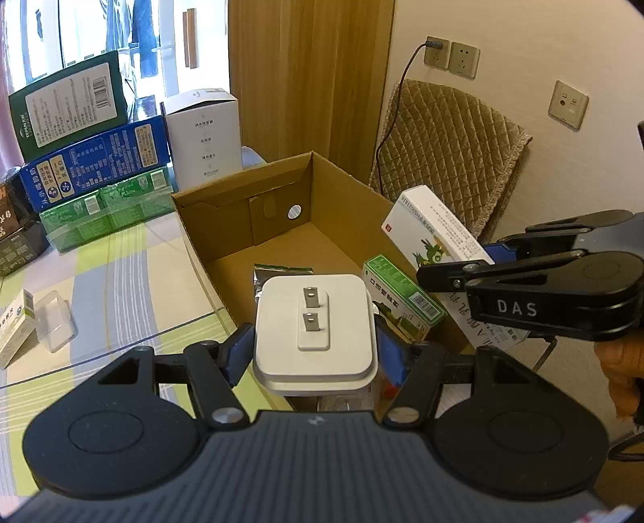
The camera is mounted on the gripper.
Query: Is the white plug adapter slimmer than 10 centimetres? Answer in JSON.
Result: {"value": true}
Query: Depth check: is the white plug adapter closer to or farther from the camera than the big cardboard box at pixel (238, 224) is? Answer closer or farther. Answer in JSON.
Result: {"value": "closer"}
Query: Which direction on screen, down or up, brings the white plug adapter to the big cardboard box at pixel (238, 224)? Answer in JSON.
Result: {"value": "up"}
